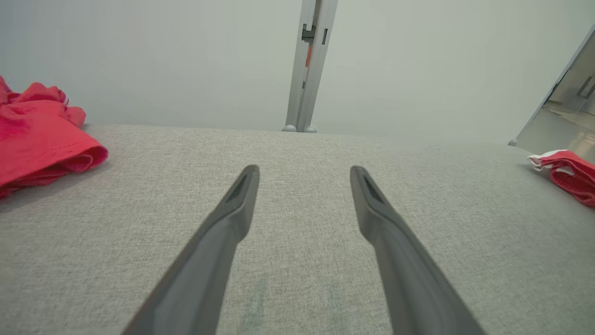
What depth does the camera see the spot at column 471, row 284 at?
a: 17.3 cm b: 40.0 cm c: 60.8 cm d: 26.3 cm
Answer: a
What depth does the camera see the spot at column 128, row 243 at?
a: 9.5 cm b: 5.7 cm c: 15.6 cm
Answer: c
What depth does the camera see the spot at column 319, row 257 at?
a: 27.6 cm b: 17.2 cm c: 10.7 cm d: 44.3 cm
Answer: b
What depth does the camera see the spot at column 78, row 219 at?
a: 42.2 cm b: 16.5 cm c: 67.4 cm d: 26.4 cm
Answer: b
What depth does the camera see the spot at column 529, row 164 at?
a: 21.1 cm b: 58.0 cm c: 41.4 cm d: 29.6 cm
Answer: c
